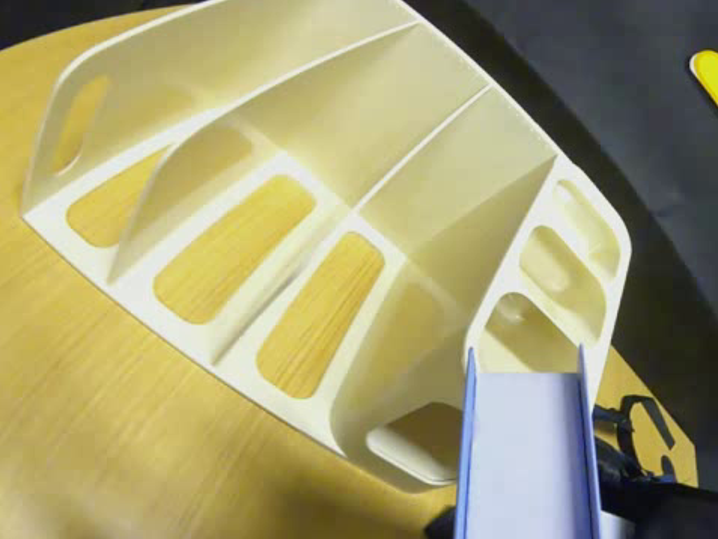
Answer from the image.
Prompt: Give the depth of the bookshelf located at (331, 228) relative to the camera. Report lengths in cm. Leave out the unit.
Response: 44.0

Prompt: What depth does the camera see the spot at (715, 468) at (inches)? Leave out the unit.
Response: 23.5

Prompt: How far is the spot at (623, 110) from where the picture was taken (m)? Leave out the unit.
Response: 0.495

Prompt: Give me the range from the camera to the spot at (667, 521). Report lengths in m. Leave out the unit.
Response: 0.309

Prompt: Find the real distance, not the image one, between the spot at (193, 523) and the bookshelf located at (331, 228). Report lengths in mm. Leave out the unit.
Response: 298

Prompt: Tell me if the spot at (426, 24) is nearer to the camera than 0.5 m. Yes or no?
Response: yes

